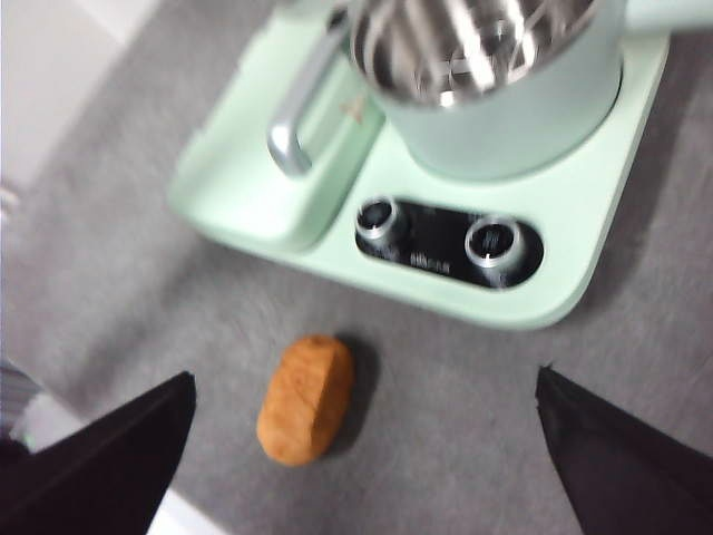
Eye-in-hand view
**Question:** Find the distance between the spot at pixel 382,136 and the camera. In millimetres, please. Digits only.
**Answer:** 397

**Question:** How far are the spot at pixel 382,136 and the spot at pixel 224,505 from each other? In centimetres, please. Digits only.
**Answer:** 31.1

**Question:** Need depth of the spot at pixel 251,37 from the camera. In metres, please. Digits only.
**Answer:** 0.670

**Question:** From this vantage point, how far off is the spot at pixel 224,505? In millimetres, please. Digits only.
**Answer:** 388

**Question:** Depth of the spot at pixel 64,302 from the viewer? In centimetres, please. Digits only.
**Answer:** 60.1

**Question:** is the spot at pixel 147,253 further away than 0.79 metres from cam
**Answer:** No.

